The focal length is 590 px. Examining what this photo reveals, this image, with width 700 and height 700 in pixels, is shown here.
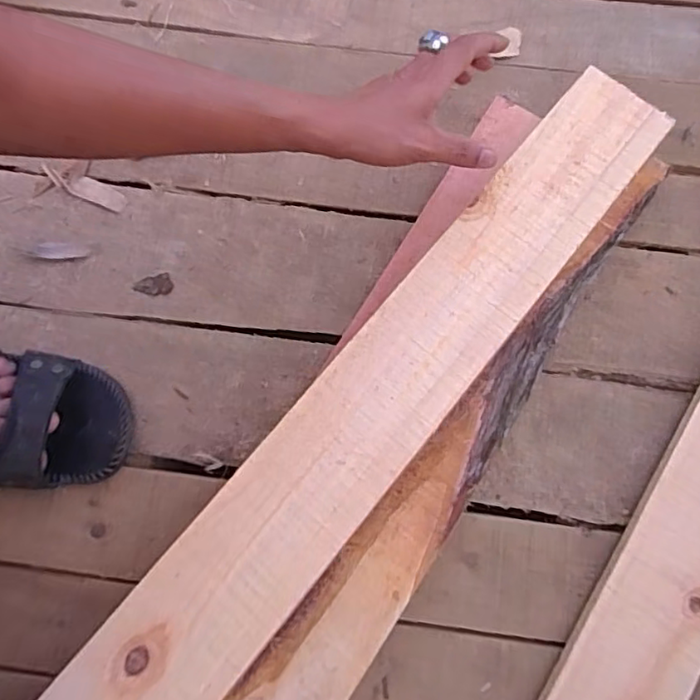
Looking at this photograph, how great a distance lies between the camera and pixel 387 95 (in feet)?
1.25

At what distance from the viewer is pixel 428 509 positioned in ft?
1.55

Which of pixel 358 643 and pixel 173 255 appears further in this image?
pixel 173 255

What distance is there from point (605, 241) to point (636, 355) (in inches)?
4.17

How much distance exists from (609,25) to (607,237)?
24.4 centimetres

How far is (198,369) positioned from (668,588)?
420mm

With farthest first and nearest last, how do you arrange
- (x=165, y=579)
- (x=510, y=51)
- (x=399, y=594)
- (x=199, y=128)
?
(x=510, y=51)
(x=399, y=594)
(x=165, y=579)
(x=199, y=128)

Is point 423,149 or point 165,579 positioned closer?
point 423,149

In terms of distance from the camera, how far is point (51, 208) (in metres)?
0.59

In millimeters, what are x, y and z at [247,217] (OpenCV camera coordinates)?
(-97, -132, 572)

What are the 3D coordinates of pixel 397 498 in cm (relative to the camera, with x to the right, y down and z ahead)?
(3.9, 11.1, 47.4)

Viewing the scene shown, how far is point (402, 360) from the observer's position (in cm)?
42.9

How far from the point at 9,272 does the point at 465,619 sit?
50.8 centimetres

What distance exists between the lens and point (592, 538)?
483 millimetres

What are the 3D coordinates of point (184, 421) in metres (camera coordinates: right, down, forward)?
(-0.140, 0.057, 0.549)

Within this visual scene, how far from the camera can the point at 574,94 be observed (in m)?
0.45

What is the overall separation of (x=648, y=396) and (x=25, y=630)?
0.54 metres

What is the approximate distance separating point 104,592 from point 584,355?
1.448ft

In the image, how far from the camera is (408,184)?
54.8cm

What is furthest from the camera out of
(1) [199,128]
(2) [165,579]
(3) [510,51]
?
(3) [510,51]

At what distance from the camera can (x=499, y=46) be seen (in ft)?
1.30

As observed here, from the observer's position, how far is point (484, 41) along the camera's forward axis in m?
0.39
